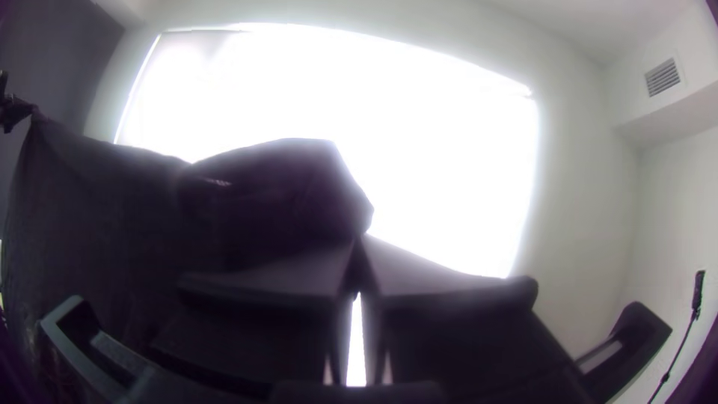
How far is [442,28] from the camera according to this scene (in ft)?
2.922

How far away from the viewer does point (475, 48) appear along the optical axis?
0.875 m

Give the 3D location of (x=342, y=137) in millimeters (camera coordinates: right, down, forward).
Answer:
(-62, -120, 895)

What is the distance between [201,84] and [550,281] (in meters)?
1.691

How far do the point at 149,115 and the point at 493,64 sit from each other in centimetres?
157.7

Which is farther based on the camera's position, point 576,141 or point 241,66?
point 241,66

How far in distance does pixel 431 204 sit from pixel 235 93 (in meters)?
0.867

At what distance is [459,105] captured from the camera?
0.894 metres

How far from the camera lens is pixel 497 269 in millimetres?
833

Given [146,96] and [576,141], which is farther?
[146,96]

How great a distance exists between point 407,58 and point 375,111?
0.255 meters

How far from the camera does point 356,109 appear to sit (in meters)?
0.904

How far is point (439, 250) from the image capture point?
84.9 centimetres

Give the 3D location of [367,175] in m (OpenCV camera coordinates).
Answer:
(0.026, 0.013, 0.881)

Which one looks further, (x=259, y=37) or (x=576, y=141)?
(x=259, y=37)

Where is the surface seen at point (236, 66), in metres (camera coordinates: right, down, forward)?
(-0.525, -0.449, 0.940)

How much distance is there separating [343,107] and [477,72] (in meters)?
0.551

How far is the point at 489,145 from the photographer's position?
87.7cm

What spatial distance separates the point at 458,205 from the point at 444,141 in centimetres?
23.5

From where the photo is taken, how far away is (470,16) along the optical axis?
0.877 meters

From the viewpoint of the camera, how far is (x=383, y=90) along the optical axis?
0.909 meters
